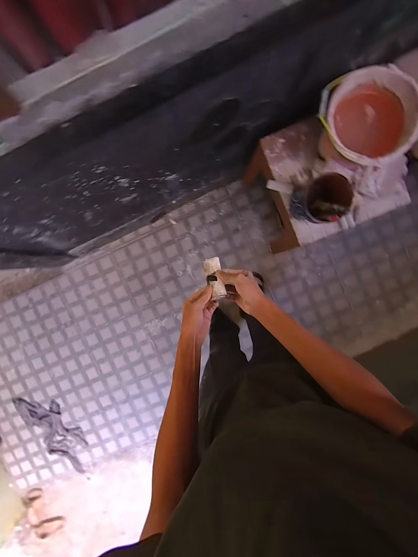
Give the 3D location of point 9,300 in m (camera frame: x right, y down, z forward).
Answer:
(-1.291, 0.143, 1.513)

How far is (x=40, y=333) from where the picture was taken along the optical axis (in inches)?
59.62

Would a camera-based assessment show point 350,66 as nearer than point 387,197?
Yes

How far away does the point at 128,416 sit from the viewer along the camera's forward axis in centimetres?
151.1

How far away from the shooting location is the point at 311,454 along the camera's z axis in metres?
0.251

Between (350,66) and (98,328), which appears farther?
(98,328)

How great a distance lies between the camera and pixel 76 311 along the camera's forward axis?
1.502 metres

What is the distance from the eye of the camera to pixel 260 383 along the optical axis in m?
0.500

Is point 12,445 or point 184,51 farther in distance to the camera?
point 12,445

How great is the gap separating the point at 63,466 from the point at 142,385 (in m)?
0.761

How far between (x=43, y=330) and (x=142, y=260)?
0.800 meters

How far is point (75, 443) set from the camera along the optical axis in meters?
1.513

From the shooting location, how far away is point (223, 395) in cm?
53.0

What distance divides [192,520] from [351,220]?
0.998 metres

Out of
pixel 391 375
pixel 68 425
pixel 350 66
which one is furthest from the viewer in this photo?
pixel 68 425

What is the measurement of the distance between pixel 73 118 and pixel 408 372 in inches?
57.32

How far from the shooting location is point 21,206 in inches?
28.06

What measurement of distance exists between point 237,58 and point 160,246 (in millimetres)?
1038

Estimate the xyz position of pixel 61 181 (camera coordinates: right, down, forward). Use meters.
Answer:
(-0.425, -0.280, 0.672)

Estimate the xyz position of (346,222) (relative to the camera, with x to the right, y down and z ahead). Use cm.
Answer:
(53.4, -21.7, 90.6)

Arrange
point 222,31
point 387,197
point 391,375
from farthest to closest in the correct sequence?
point 391,375
point 387,197
point 222,31

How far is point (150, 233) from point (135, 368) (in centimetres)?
86.8

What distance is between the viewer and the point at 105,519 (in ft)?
5.217
